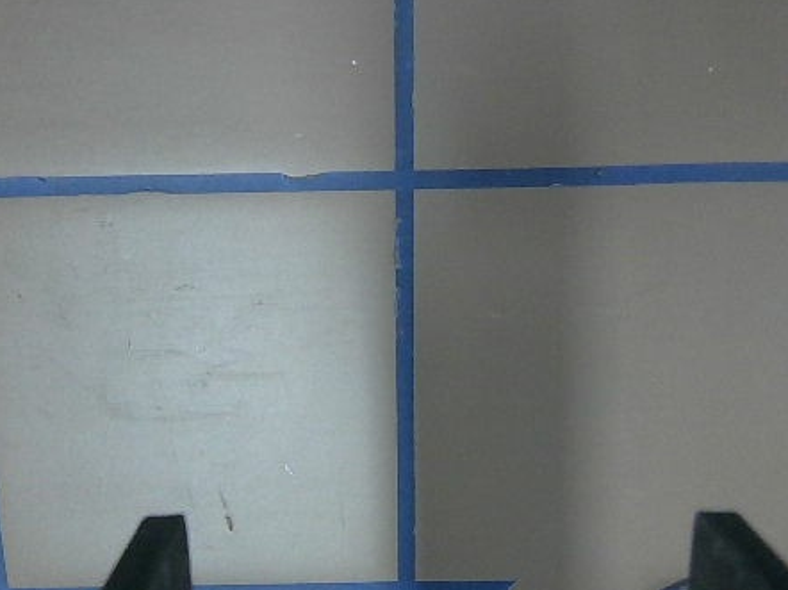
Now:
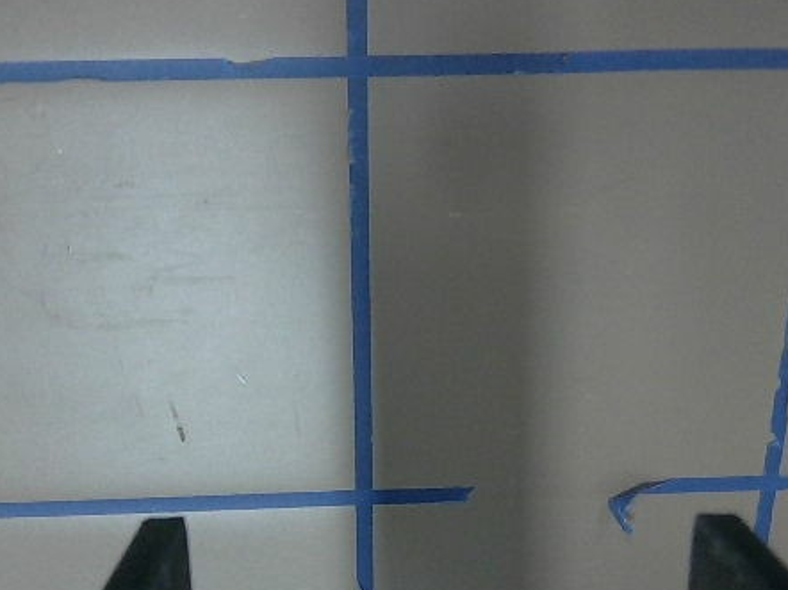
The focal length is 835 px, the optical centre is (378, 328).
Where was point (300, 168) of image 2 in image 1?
[349, 272]
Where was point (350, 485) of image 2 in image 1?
[392, 576]
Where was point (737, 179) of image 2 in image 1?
[770, 283]
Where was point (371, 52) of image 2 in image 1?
[417, 167]
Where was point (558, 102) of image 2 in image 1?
[595, 211]
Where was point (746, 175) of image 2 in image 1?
[778, 280]
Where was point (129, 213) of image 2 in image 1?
[187, 313]
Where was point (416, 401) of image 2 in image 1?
[458, 495]
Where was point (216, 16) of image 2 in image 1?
[274, 135]
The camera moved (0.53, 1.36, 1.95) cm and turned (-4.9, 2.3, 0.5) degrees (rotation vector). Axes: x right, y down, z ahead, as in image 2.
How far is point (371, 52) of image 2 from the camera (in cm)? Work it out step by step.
In image 1: (417, 167)
Lens distortion: small
Without the rotation = (417, 167) rotated by (4.9, -2.3, -0.5) degrees = (382, 92)
Shift in y = 92 - 52 = 40 px
Pixels from centre = 92 - 328 = -236 px
Depth = (focal length * move down - pixels from centre * move ahead) / shift = (835 * 1.36 - (-236) * 1.95) / 40 = (1135.6 - (-460.2)) / 40 = 1595.8 / 40 = 39.9 cm
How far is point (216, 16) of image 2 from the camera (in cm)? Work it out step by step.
In image 1: (274, 135)
Lens distortion: small
Without the rotation = (274, 135) rotated by (4.9, -2.3, -0.5) degrees = (235, 58)
Shift in y = 58 - 16 = 42 px
Pixels from centre = 58 - 328 = -270 px
Depth = (focal length * move down - pixels from centre * move ahead) / shift = (835 * 1.36 - (-270) * 1.95) / 42 = (1135.6 - (-526.5)) / 42 = 1662.1 / 42 = 39.6 cm
